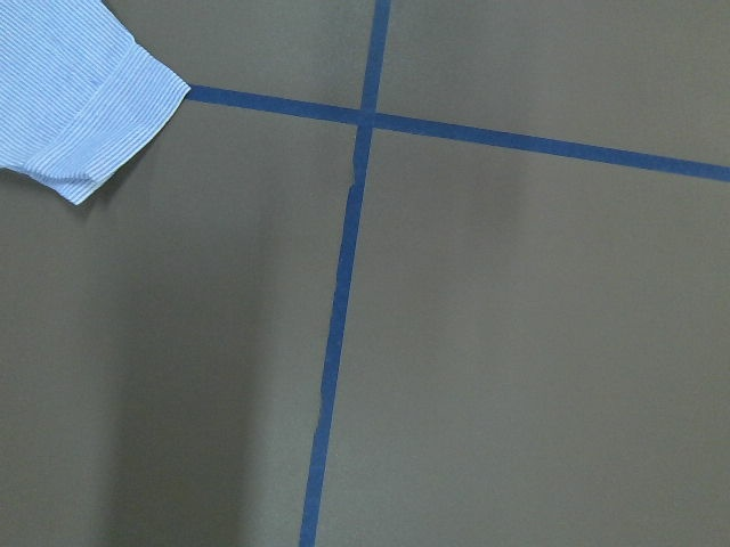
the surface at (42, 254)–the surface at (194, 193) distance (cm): 10.1
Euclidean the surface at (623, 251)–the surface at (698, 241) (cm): 5.3
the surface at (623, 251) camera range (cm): 35.2
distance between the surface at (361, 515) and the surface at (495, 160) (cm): 24.8
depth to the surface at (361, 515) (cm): 34.0
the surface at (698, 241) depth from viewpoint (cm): 35.5
